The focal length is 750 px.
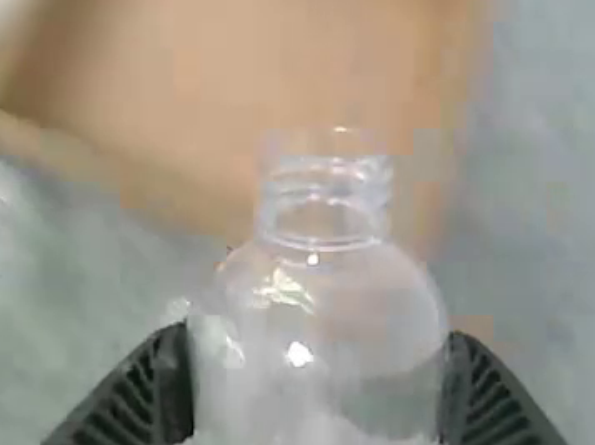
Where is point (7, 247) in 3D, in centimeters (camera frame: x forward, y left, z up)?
(27.9, 10.4, -0.9)

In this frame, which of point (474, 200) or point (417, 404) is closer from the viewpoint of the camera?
point (417, 404)

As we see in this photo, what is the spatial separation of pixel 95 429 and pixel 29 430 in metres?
0.172

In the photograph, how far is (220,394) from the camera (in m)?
0.136

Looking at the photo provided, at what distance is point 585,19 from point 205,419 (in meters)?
0.344

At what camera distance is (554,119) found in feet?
1.216

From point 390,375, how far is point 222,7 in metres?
0.253

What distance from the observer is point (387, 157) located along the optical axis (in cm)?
34.5

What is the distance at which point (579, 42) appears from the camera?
0.391 metres

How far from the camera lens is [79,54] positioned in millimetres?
321

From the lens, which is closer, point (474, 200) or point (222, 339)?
point (222, 339)

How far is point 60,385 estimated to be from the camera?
270 mm

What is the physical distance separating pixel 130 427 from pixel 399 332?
1.95 inches

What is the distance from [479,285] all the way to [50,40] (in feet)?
0.666

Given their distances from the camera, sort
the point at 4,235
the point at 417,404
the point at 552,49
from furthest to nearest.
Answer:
the point at 552,49 → the point at 4,235 → the point at 417,404

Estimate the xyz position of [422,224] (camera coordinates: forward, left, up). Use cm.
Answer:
(32.9, -5.5, -0.1)

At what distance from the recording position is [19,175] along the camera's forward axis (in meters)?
0.287

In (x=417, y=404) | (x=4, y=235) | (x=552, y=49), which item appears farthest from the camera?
(x=552, y=49)

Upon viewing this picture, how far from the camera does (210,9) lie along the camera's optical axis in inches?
13.61

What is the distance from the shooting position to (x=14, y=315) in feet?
0.896

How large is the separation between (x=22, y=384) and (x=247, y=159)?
0.421 feet

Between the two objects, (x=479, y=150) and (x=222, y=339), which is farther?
(x=479, y=150)

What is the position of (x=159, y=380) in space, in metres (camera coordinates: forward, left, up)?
(0.122, 0.022, -0.026)
